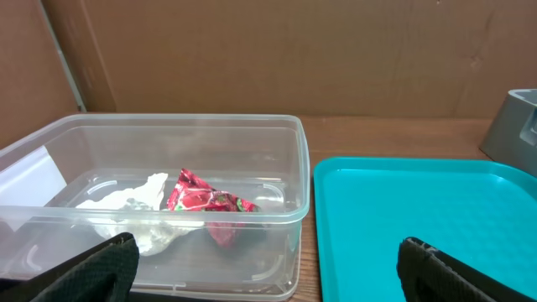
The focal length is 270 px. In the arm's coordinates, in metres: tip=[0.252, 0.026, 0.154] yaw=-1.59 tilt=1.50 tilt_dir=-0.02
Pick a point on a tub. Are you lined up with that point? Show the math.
Tub: at (168, 122)
Going straight down, the gripper lands: below the image
Gap right in the image ≈ -0.134 m
Gap up in the image ≈ 0.264 m
Image right, in the arm's axes = (cos(yaw), sin(yaw)) = (cos(-1.59), sin(-1.59)) = (-0.019, -1.000)
Image up, in the arm's axes = (-sin(yaw), cos(yaw)) = (1.000, -0.019)
Move = gap right × image right + gap up × image up = -0.134 × (-0.019, -1.000) + 0.264 × (1.000, -0.019) = (0.267, 0.129) m
New position = tip + move = (0.252, 0.026) + (0.267, 0.129) = (0.519, 0.155) m
Distance to move = √(0.267² + 0.129²) = 0.297 m
Lined up (within 0.02 m)? 0.297 ≥ 0.02, so no
